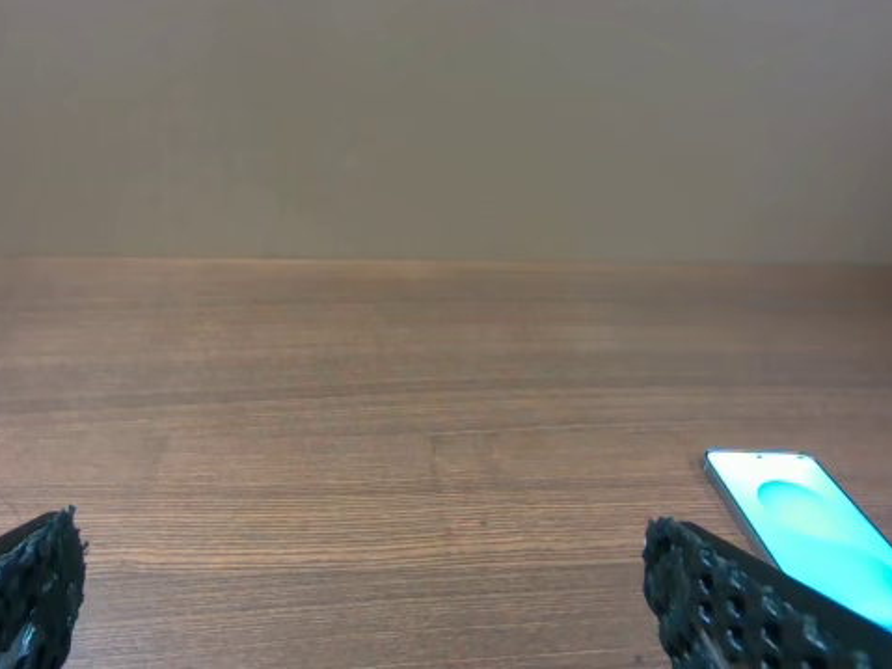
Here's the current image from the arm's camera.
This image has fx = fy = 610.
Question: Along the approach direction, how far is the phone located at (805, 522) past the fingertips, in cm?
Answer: 17.8 cm.

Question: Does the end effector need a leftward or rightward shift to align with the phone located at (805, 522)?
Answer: Right.

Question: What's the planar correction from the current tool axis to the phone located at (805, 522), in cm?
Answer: 23.4 cm to the right / 16.3 cm down.

